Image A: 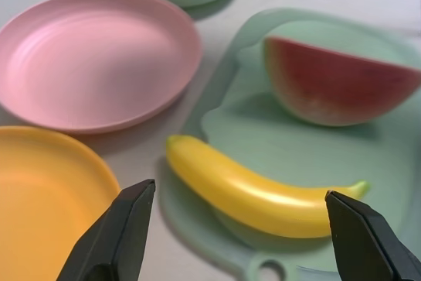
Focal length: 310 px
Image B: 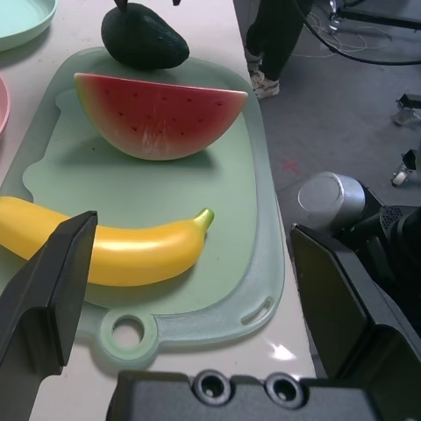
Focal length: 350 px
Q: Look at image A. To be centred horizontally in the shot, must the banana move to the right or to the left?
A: Left.
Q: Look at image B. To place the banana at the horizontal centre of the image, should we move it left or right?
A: Right.
